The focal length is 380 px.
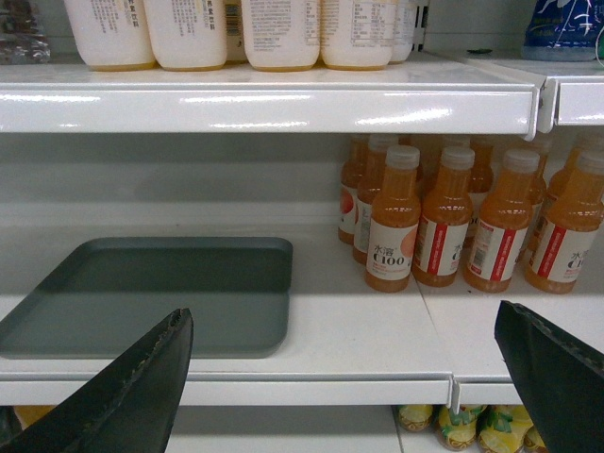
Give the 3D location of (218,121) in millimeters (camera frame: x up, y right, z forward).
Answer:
(78, -62, 260)

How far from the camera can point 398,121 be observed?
266mm

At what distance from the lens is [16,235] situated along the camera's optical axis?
0.667 m

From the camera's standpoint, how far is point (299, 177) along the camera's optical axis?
2.123ft

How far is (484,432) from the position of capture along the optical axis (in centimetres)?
58.3

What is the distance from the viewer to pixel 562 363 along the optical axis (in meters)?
0.079

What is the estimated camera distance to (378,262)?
0.510m

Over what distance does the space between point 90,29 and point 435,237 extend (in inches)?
17.08

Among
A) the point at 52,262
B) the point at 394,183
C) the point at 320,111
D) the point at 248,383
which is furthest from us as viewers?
the point at 52,262

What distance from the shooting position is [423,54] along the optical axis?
533mm

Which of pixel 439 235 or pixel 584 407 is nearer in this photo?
pixel 584 407

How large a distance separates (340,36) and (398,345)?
0.330 m

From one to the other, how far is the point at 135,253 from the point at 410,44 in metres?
0.497

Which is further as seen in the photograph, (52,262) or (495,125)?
(52,262)

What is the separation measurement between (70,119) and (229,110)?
10.8cm

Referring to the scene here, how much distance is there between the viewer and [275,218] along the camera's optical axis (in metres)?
0.681

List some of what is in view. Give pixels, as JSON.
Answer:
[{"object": "tray", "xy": [155, 293]}]

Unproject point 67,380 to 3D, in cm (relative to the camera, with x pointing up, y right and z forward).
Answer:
(-15.7, -26.0, 40.7)
